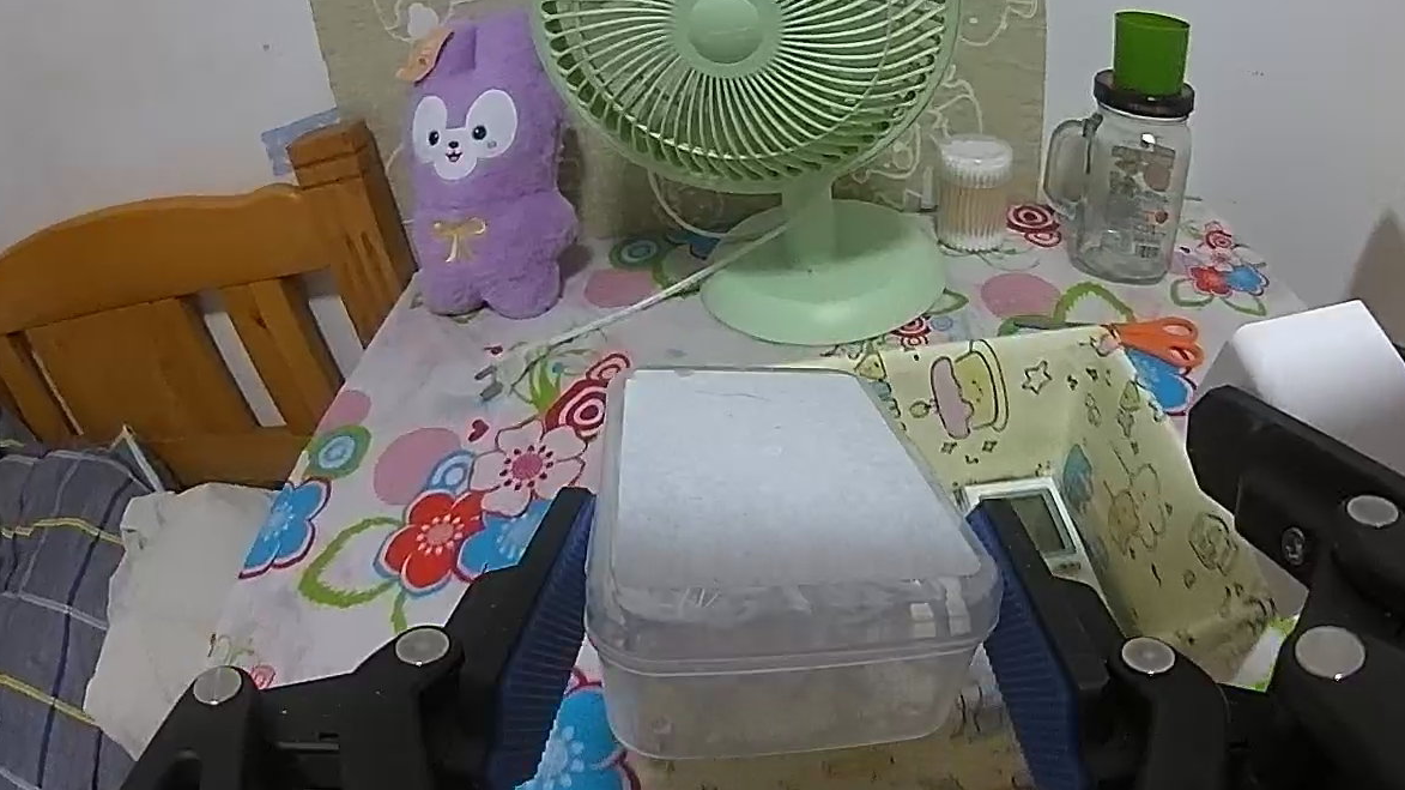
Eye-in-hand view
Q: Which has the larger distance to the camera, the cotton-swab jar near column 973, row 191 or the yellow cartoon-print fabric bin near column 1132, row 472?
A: the cotton-swab jar
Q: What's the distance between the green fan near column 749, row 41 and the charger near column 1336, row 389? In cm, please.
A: ~28 centimetres
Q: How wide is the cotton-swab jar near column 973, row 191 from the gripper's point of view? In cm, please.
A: ~6 centimetres
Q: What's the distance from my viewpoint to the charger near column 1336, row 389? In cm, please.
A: ~10 centimetres
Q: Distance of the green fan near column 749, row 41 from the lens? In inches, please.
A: ~13 inches
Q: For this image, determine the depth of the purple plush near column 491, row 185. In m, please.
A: ~0.48 metres
